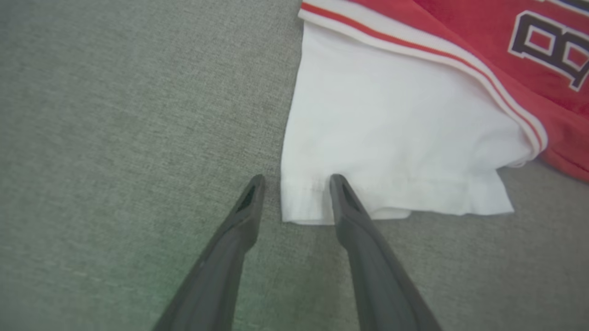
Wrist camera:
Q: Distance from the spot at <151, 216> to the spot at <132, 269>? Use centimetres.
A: roughly 2.2 cm
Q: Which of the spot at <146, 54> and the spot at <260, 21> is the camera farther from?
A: the spot at <260, 21>
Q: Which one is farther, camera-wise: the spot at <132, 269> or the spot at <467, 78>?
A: the spot at <467, 78>
